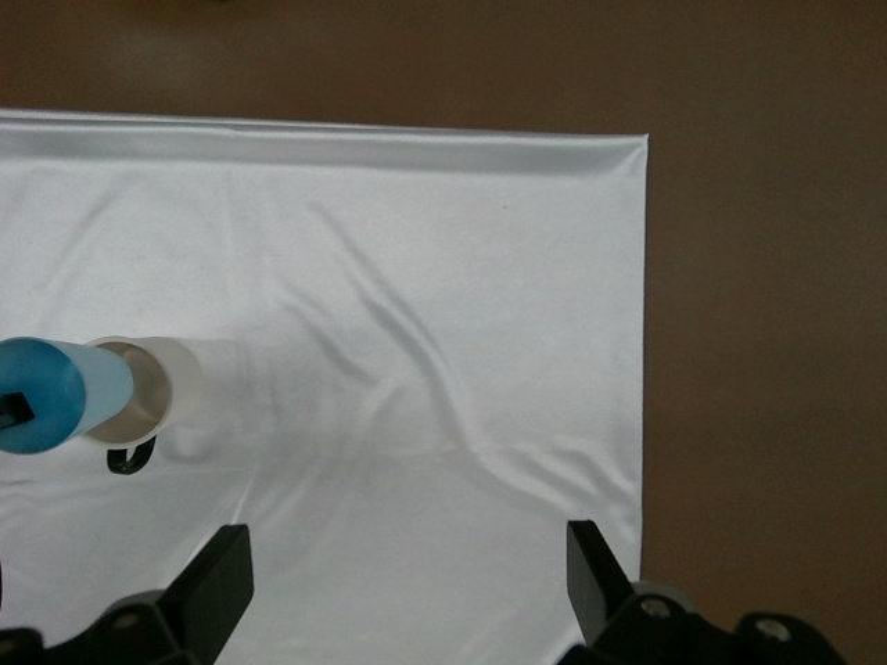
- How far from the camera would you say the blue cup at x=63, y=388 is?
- 0.305 meters
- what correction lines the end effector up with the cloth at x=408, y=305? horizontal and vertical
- 0.025 meters left, 0.045 meters up
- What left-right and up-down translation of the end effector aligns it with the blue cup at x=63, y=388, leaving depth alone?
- 0.208 meters left, 0.012 meters up
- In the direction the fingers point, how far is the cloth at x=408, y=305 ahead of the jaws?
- 0.392 meters
